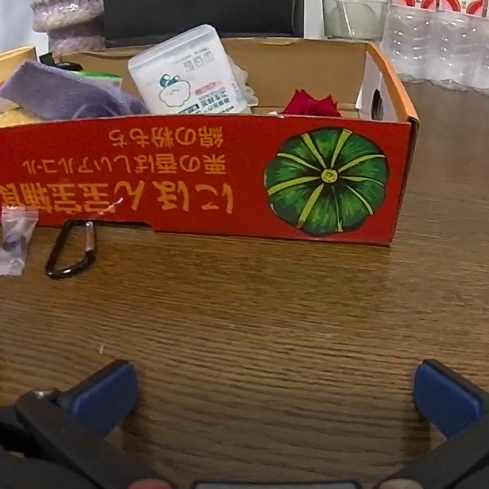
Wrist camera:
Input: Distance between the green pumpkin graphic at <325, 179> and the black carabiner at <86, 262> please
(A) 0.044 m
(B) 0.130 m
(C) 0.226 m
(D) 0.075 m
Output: B
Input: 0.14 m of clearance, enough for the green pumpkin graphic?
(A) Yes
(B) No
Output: A
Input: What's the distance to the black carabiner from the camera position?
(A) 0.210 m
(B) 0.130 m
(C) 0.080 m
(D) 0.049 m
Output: A
